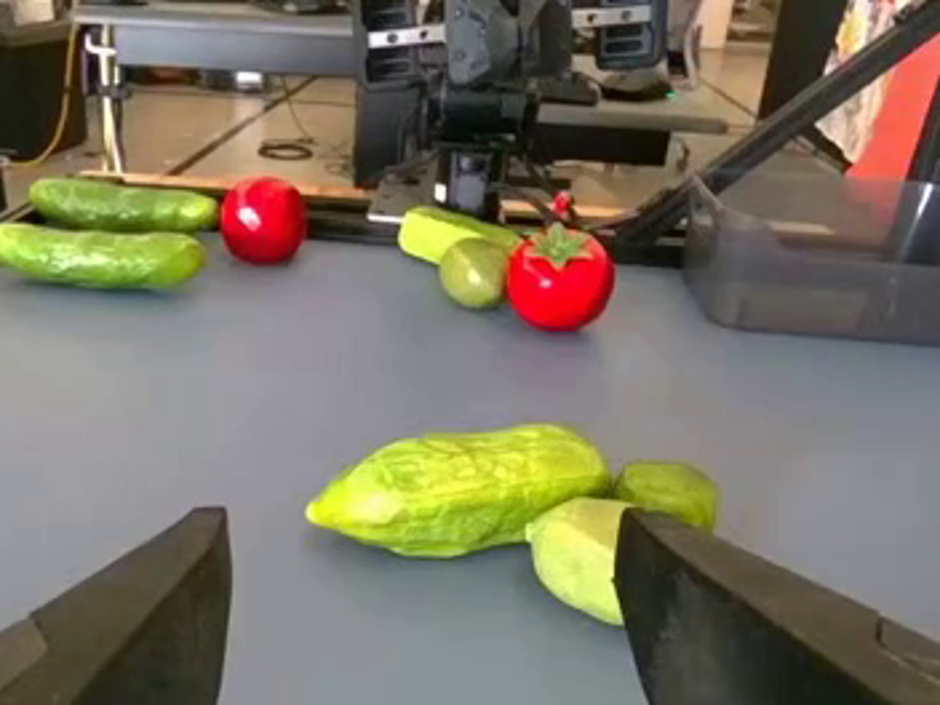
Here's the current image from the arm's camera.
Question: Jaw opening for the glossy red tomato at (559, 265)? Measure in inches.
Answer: approximately 3 inches

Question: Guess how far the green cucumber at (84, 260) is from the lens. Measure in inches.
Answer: approximately 24 inches

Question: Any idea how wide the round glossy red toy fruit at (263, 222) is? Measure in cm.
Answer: approximately 7 centimeters

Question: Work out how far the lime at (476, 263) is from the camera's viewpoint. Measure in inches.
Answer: approximately 23 inches

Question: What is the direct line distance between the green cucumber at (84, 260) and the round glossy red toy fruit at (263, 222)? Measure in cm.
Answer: approximately 14 centimeters

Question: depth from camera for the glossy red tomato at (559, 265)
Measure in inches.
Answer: approximately 22 inches

